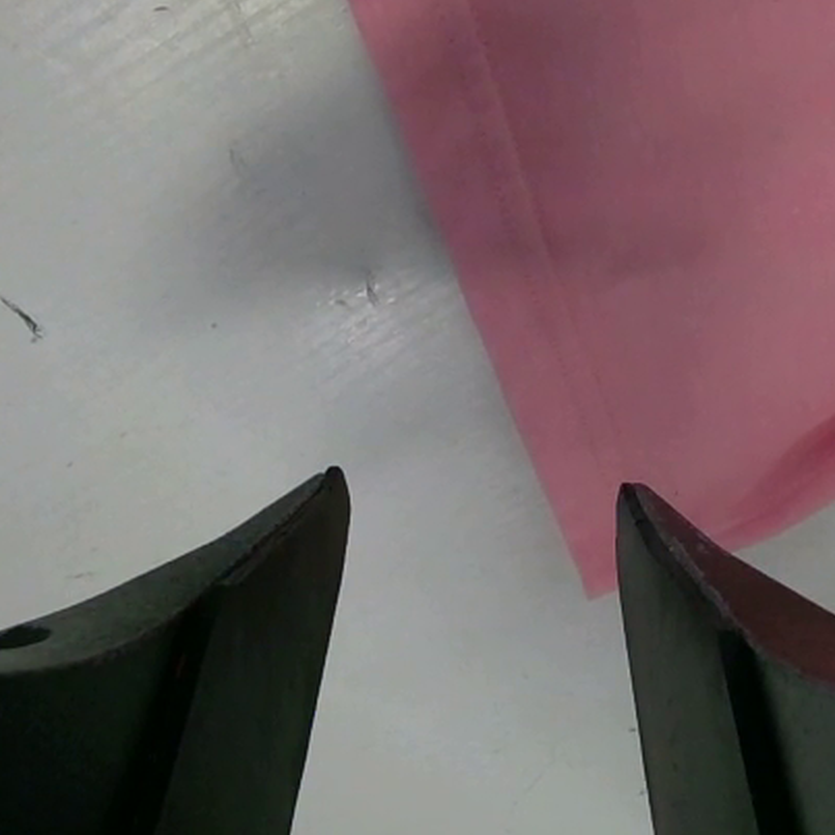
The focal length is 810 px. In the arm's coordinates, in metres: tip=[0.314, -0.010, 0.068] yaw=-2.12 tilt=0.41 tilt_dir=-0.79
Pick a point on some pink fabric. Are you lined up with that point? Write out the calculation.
Pink fabric: at (790, 177)
Spot straight below the gripper: (466, 360)
Gap right in the picture ~ 0.076 m
Gap up in the picture ~ 0.044 m
Picture right, in the arm's axes = (cos(yaw), sin(yaw)) = (cos(-2.12), sin(-2.12)) = (-0.522, -0.853)
Picture up, in the arm's axes = (-sin(yaw), cos(yaw)) = (0.853, -0.522)
Move = gap right * picture right + gap up * picture up = 0.076 * (-0.522, -0.853) + 0.044 * (0.853, -0.522) = (-0.002, -0.088) m
New position = tip + move = (0.314, -0.010) + (-0.002, -0.088) = (0.312, -0.098) m
Length of the move = sqrt((-0.002)**2 + (-0.088)**2) = 0.088 m
Lined up (within 0.02 m)? 0.088 >= 0.02, so no
